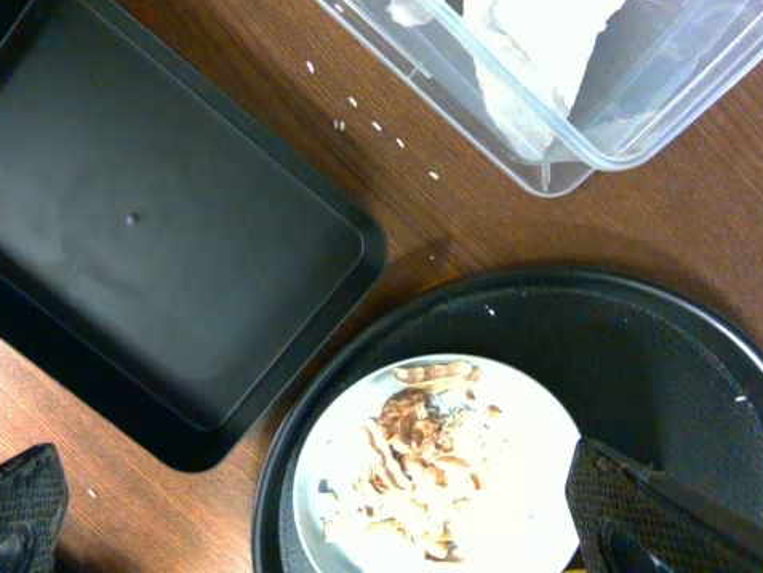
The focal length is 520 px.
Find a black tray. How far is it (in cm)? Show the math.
Position in the image: (58, 175)
Edge pixels: (7, 340), (205, 80)
Span in the image = sqrt((205 - 7)^2 + (340 - 80)^2) = 327 px
True span ≈ 19.5 cm
Distance from the camera = focal length * true span / span in the image = 520 * 19.5 / 327 = 31.0 cm
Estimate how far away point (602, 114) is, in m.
0.313
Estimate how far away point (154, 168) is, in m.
0.321
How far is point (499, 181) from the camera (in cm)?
32.2
